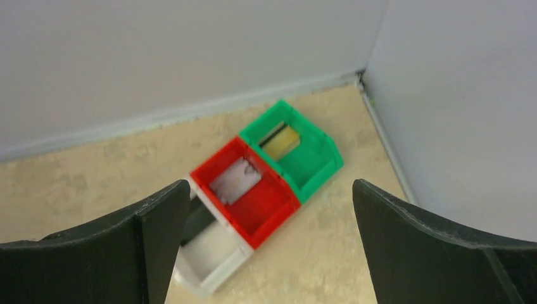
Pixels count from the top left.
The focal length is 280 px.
Compared with the green bin seen at (320,161), which side is the white bin seen at (215,263) on in the image, left or right?
A) left
B) right

A) left

For moving the green bin seen at (320,161) to the white bin seen at (215,263), state the direction in the image: up or down.
A) up
B) down

B) down

Along the camera's axes, how far is it from the red bin seen at (272,218) to the white bin seen at (215,263) in each of left/right, up/down and forward/back?
A) left by 108 millimeters, up by 88 millimeters, forward by 16 millimeters
B) right by 108 millimeters, up by 88 millimeters, forward by 16 millimeters
C) right by 108 millimeters, down by 88 millimeters, forward by 16 millimeters
D) left by 108 millimeters, down by 88 millimeters, forward by 16 millimeters

D) left by 108 millimeters, down by 88 millimeters, forward by 16 millimeters

Quick check: if the gripper pushes 100 millimeters straight ahead, do the fingertips go beyond the green bin seen at (320,161)?
A) Yes
B) No

B) No

